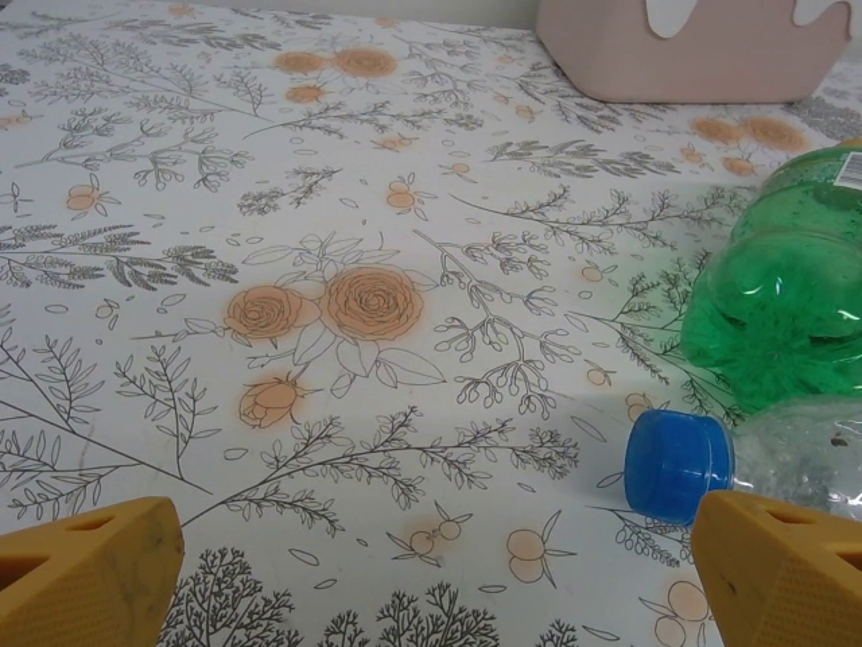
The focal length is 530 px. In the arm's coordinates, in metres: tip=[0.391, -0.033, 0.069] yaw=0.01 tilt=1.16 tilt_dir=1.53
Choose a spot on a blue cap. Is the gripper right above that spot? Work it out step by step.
Blue cap: pixel (676, 465)
Where the gripper would land: (409, 608)
Gap right in the picture ≈ 0.066 m
Gap up in the picture ≈ 0.027 m
Picture right, in the arm's axes = (cos(yaw), sin(yaw)) = (cos(0.01), sin(0.01)) = (1.000, 0.010)
Picture up, in the arm's axes = (-sin(yaw), cos(yaw)) = (-0.010, 1.000)
Move = gap right × picture right + gap up × picture up = 0.066 × (1.000, 0.010) + 0.027 × (-0.010, 1.000) = (0.066, 0.028) m
New position = tip + move = (0.391, -0.033) + (0.066, 0.028) = (0.457, -0.005) m
Distance to move = √(0.066² + 0.028²) = 0.072 m
Lined up (within 0.02 m)? 0.072 ≥ 0.02, so no
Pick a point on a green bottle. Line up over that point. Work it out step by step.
Green bottle: pixel (795, 270)
Where the gripper would land: (409, 608)
Gap right in the picture ≈ 0.114 m
Gap up in the picture ≈ 0.084 m
Picture right, in the arm's axes = (cos(yaw), sin(yaw)) = (cos(0.01), sin(0.01)) = (1.000, 0.010)
Picture up, in the arm's axes = (-sin(yaw), cos(yaw)) = (-0.010, 1.000)
Move = gap right × picture right + gap up × picture up = 0.114 × (1.000, 0.010) + 0.084 × (-0.010, 1.000) = (0.113, 0.085) m
New position = tip + move = (0.391, -0.033) + (0.113, 0.085) = (0.504, 0.052) m
Distance to move = √(0.113² + 0.085²) = 0.141 m
Lined up before the move (within 0.02 m)? 0.141 ≥ 0.02, so no
